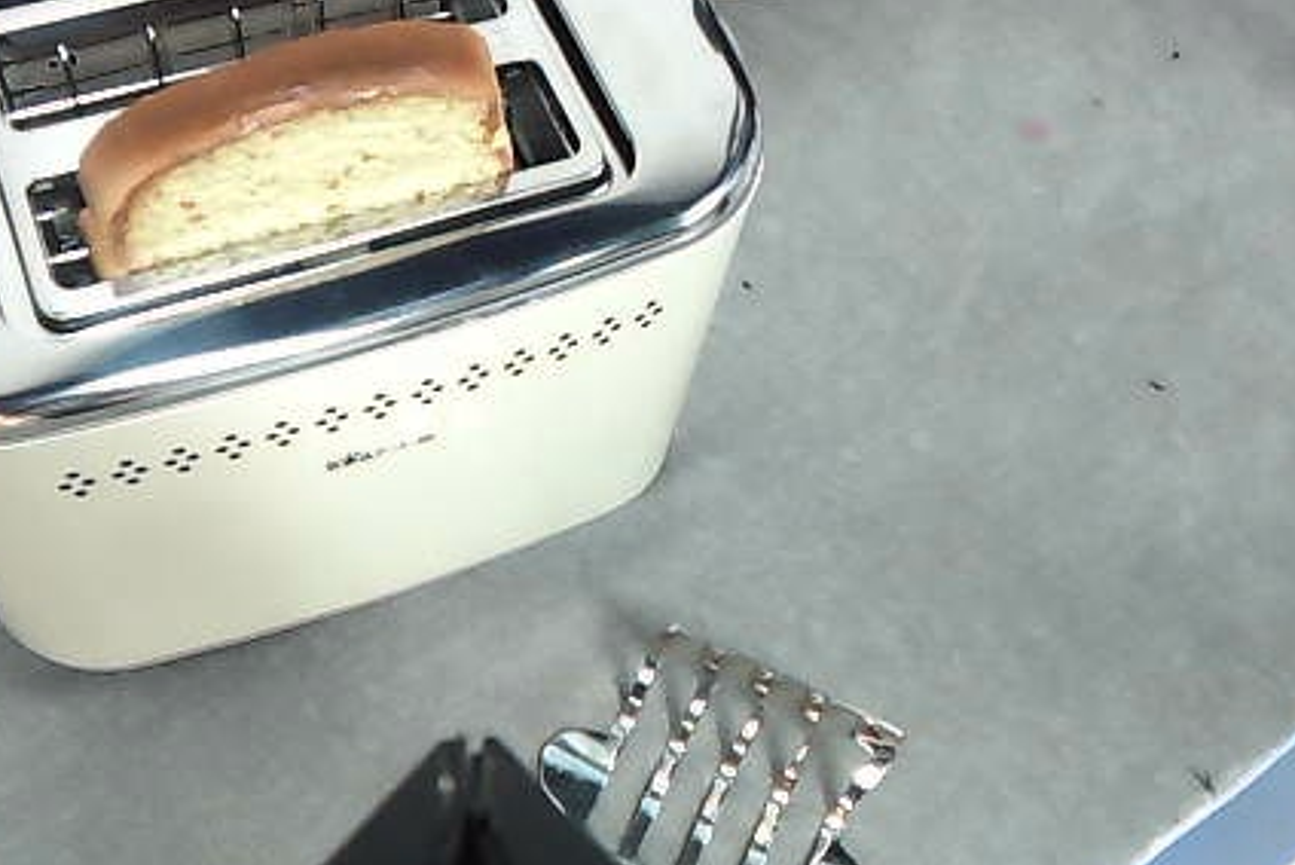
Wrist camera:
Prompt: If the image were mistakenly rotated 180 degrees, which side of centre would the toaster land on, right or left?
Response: Right

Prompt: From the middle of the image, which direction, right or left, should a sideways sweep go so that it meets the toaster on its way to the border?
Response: Left

